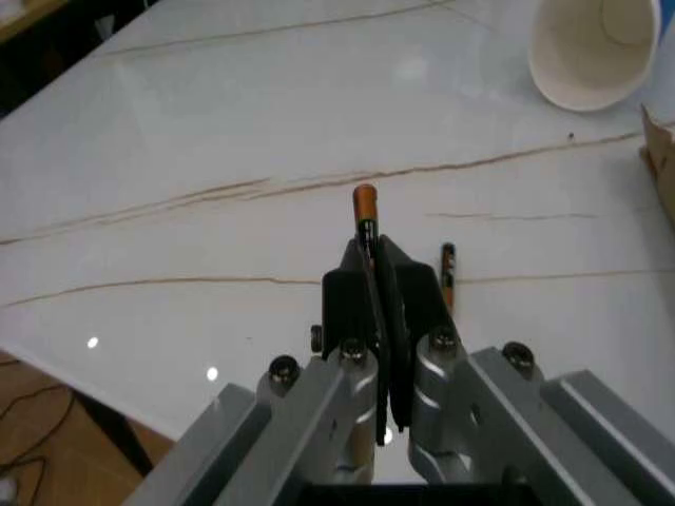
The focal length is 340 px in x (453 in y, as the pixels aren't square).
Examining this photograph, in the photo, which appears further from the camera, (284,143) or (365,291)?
(284,143)

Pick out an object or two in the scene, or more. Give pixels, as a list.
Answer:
- small battery [366, 203]

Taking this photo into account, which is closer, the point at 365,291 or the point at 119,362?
the point at 365,291

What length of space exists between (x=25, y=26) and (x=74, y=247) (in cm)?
120.8

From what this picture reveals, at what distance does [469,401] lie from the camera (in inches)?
3.12

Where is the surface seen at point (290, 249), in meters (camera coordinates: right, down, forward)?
(-0.033, -0.003, 0.257)

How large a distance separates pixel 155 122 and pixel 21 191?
161mm

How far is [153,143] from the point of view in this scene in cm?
39.2

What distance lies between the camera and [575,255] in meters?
0.206

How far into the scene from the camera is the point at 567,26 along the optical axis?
0.271m

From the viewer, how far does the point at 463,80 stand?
0.336 meters

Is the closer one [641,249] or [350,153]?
[641,249]

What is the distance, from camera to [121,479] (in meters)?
0.958

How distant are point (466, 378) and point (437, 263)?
14.9cm

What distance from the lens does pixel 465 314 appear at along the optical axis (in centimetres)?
20.0

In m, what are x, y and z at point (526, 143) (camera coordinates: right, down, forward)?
(0.153, -0.065, 0.268)

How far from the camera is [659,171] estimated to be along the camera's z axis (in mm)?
212

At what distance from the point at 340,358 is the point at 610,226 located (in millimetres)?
216
